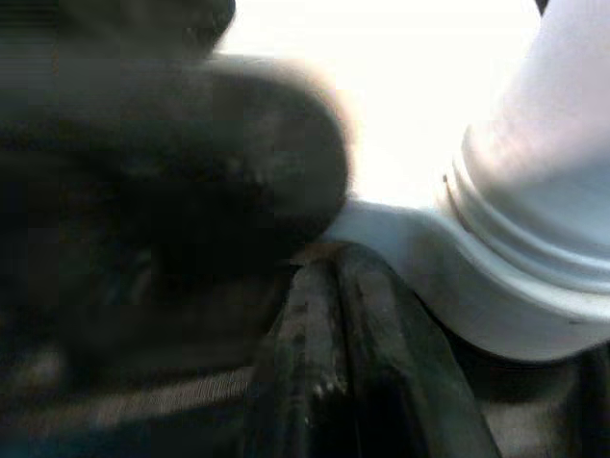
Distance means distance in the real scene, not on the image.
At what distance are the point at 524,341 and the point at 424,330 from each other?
1.38 inches

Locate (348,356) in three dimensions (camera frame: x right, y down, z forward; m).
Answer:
(0.007, 0.020, 0.062)

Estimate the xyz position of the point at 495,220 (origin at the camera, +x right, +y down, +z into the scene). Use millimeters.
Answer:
(34, -1, 70)

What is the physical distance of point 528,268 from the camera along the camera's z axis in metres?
0.070

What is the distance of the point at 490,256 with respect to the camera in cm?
7.3

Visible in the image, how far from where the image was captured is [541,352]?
88mm

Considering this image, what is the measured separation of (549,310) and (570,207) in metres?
0.021

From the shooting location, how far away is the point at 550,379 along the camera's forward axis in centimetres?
9.4

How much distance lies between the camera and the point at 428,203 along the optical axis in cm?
8.0

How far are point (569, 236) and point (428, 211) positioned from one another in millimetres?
24

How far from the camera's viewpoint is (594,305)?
0.067 metres

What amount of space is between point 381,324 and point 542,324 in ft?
0.119

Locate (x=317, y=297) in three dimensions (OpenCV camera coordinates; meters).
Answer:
(0.002, 0.012, 0.071)

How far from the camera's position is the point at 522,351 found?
8.9 centimetres

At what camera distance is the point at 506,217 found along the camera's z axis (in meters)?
0.069

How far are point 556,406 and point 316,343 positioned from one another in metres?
0.067

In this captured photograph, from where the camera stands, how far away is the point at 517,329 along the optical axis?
81mm
